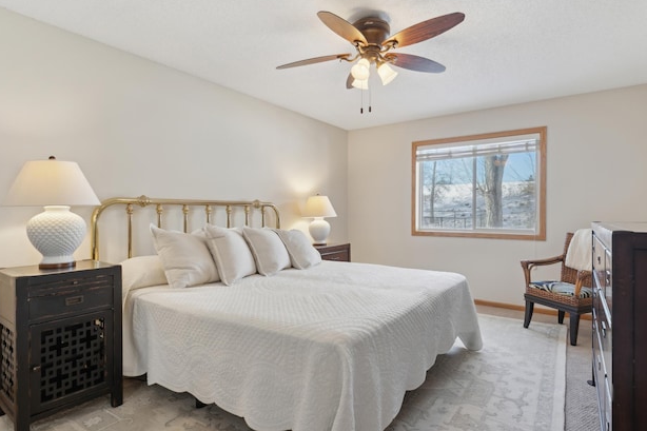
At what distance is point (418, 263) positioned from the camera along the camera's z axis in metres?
4.79

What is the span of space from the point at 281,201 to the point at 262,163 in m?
0.52

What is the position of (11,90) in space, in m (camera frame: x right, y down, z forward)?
(-1.93, -0.78, 2.22)

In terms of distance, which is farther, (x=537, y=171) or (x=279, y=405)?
(x=537, y=171)

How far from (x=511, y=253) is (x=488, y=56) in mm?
2356

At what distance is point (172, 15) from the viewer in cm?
225

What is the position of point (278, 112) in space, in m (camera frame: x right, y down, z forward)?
(-0.53, -1.21, 4.18)

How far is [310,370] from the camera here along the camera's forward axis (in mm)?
1477

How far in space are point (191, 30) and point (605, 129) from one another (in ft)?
13.1

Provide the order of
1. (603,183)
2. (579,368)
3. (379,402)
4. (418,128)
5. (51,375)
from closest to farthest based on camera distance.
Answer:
(379,402), (51,375), (579,368), (603,183), (418,128)

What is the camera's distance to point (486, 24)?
2.32 m

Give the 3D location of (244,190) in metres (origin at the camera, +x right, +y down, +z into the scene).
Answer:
(-0.83, -0.27, 3.77)

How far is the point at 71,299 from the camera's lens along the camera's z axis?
77.5 inches

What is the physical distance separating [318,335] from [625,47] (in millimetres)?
3098

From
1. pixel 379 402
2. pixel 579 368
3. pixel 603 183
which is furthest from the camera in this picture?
pixel 603 183

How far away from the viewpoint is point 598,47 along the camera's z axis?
2.64m

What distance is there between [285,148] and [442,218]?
2.27 m

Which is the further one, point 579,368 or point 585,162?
point 585,162

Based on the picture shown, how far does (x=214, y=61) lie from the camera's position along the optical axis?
9.60 ft

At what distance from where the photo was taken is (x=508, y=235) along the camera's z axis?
416cm

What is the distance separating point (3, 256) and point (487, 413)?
3.04m

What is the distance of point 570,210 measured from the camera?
3.80 metres

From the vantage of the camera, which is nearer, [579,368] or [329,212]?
[579,368]
